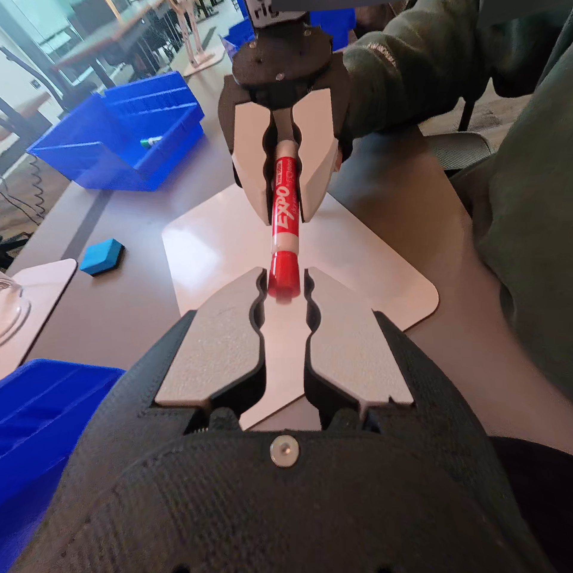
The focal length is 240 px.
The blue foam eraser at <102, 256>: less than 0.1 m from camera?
No

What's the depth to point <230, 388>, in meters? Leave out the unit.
0.066

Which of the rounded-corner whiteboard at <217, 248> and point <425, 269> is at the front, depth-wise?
point <425, 269>

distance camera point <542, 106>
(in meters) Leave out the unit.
0.176

